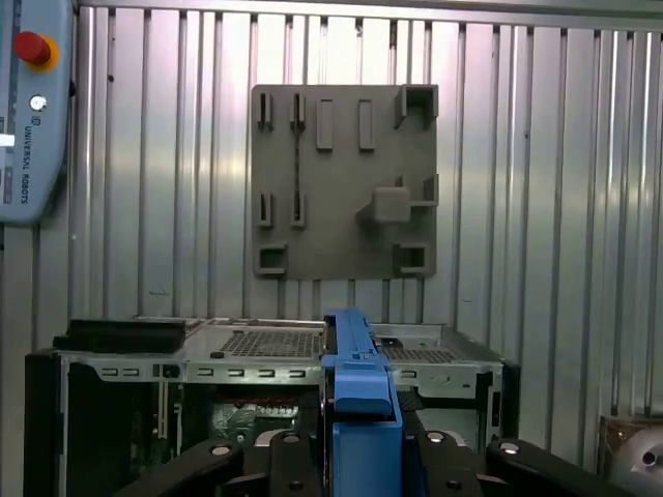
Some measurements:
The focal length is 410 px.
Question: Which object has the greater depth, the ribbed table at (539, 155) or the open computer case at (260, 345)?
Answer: the ribbed table

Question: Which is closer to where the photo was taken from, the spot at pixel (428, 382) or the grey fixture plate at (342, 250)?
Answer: the spot at pixel (428, 382)

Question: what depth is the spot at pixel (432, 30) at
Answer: 47.2 cm

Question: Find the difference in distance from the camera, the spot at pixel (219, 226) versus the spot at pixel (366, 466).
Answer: 34.5 cm

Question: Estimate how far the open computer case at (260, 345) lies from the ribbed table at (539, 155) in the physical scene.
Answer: 38.2 cm

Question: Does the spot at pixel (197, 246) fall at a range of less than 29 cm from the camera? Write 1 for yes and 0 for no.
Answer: 0

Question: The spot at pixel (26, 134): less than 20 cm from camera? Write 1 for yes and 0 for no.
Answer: 0

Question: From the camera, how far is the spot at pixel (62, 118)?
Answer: 42.7 cm

